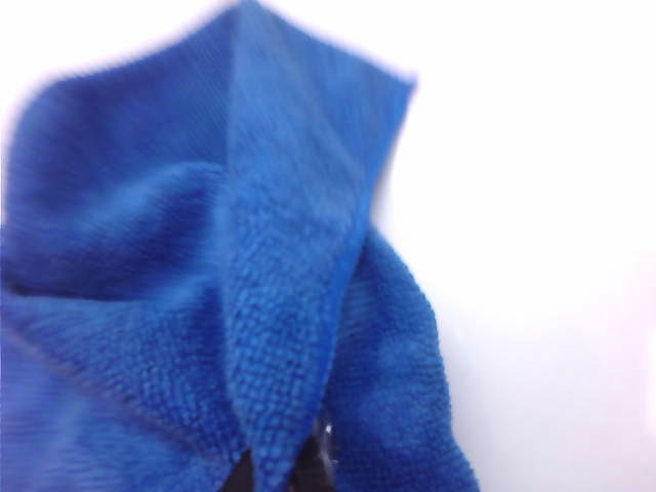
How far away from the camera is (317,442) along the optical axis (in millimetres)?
86

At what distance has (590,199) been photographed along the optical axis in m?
0.154

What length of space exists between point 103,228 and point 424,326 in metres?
0.104

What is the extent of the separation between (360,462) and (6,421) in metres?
0.104

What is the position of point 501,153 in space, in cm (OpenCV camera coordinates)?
(5.8, -3.2, 16.2)

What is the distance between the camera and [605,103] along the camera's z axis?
161 millimetres

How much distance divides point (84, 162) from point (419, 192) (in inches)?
4.57

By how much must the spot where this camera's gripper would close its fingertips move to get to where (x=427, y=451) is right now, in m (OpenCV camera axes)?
(0.031, 0.011, 0.013)

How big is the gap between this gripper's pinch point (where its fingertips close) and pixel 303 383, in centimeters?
1.0

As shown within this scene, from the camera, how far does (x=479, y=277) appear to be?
0.500ft

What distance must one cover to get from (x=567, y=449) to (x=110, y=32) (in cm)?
23.3

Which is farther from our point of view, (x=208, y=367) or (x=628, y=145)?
(x=628, y=145)

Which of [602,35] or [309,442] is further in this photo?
[602,35]

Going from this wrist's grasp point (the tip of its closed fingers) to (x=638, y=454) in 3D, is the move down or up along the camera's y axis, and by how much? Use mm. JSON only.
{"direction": "down", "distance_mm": 23}

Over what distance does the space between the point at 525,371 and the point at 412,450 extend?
0.054 metres

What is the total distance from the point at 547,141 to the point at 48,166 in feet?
0.555

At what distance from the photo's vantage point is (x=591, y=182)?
155 millimetres

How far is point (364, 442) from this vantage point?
110mm

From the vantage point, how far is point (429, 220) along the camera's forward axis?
160 mm

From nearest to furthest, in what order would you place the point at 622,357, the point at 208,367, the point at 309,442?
the point at 309,442
the point at 208,367
the point at 622,357

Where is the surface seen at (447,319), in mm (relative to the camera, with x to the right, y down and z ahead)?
(37, 24, 151)

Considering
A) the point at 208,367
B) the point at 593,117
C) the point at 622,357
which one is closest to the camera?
the point at 208,367

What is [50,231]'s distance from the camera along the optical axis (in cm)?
15.0

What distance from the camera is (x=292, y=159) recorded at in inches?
5.66

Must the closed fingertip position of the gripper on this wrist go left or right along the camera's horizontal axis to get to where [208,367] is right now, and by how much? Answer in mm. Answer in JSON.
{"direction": "left", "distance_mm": 23}

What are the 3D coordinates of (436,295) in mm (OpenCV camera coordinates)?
(34, 17, 153)
